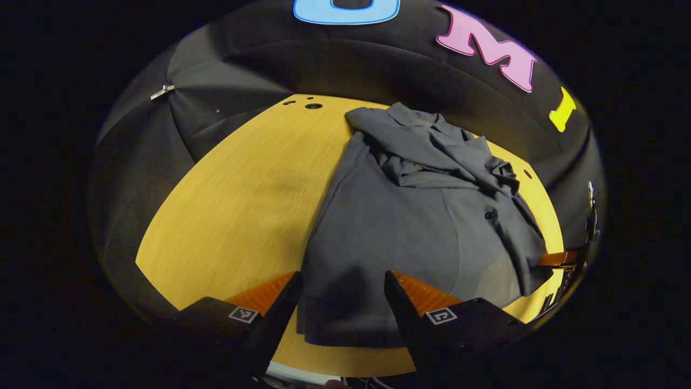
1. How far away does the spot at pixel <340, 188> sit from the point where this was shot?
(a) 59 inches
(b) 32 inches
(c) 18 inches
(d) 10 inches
(d)
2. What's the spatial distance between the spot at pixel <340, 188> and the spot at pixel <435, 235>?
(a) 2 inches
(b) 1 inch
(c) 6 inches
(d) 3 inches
(c)
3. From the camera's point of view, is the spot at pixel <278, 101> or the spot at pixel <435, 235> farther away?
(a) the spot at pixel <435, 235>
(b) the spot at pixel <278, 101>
(b)
